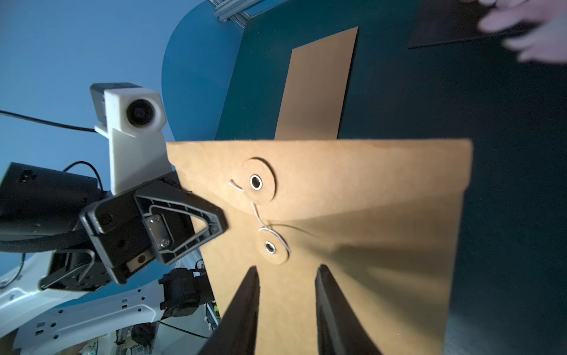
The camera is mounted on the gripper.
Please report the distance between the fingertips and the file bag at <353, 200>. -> 5 cm.
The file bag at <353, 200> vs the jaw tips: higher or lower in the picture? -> Higher.
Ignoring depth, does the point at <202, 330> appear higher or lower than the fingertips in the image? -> Lower.
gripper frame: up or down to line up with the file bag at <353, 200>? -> Up.
